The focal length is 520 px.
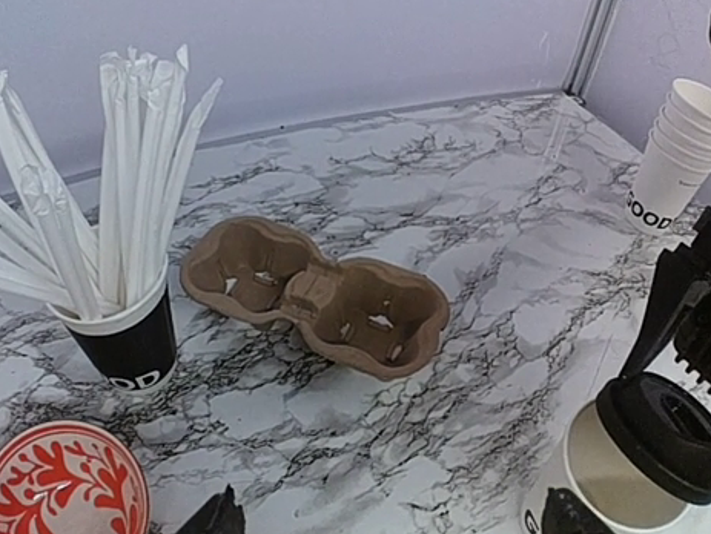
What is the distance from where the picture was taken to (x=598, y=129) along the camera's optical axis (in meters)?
0.725

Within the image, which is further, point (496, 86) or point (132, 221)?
point (496, 86)

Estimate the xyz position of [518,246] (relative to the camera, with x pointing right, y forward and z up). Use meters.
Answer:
(0.168, 0.519, 0.021)

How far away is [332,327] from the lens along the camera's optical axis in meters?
0.407

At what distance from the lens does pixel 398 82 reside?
0.694 metres

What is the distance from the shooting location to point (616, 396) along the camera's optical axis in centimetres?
22.5

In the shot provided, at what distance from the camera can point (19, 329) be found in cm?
39.3

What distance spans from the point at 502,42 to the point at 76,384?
71.7 cm

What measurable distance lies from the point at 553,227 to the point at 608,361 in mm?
179

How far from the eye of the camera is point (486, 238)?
0.522 meters

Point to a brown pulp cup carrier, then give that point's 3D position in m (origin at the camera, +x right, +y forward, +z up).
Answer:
[317,295], at (-0.029, 0.395, -0.022)

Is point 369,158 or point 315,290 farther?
point 369,158

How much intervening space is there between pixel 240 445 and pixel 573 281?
35.0cm

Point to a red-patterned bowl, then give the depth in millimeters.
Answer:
(56, 510), 281 millimeters

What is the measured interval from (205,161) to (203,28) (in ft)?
0.502

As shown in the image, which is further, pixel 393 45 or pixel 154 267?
pixel 393 45

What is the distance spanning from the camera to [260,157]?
0.585m

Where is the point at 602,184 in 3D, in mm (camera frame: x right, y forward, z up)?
(322, 618, 107)

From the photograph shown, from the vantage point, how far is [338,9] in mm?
576

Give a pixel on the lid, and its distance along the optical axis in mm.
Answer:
(667, 431), 202 mm
